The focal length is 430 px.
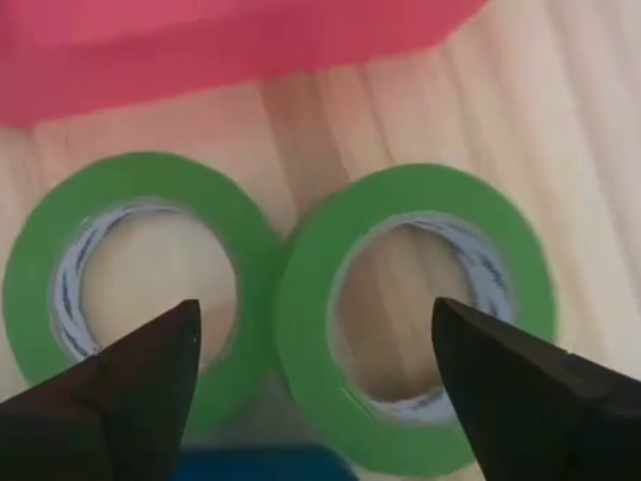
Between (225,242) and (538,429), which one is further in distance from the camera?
(225,242)

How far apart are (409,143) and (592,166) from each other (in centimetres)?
8.8

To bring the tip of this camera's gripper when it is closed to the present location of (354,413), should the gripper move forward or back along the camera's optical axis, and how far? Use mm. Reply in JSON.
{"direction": "forward", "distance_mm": 51}

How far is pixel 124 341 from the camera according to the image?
2.96 inches

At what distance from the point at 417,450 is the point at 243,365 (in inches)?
2.97

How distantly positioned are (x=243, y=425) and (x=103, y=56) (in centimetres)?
16.6

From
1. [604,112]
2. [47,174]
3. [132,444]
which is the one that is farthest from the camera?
[604,112]

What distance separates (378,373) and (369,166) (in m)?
0.10

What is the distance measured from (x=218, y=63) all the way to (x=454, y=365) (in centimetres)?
15.1

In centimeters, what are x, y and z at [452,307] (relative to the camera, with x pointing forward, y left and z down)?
(10.2, -3.0, 1.5)

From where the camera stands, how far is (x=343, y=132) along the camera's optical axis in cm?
20.8

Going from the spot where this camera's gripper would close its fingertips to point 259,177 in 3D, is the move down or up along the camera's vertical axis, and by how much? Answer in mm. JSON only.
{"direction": "up", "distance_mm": 49}

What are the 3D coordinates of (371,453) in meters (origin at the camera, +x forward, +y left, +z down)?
(0.163, -0.019, 0.080)

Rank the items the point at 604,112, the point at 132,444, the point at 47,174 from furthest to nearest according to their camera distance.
the point at 604,112 → the point at 47,174 → the point at 132,444

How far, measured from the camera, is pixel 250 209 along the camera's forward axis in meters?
0.18

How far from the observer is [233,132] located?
0.20 metres

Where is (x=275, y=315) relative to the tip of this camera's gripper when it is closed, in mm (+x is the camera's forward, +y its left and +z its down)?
(48, 17, 8)

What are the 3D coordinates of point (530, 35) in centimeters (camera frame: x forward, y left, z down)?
(21.8, -10.1, -9.9)

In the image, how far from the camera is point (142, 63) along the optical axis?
16.6 centimetres

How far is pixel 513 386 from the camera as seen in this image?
0.08 metres

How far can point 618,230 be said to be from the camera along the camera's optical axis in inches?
8.52

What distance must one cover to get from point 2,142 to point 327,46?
0.531ft

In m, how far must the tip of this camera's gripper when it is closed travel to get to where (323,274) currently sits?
0.05

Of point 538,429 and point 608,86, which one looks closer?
point 538,429

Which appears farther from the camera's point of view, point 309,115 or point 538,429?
point 309,115

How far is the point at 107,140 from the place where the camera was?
0.20 m

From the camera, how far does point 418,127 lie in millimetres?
211
